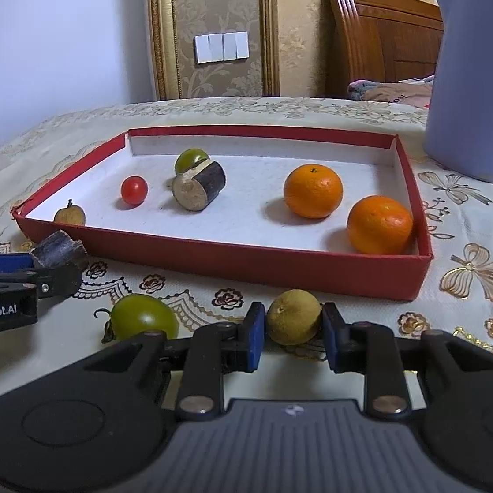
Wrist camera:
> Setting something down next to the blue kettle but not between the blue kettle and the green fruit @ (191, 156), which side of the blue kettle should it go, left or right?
Right
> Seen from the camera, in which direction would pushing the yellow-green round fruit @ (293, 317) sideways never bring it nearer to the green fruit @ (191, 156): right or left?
Right
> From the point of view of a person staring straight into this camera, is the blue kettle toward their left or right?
Left
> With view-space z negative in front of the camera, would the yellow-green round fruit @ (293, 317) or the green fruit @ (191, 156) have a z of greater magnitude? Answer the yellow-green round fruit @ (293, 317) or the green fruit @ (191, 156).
The green fruit
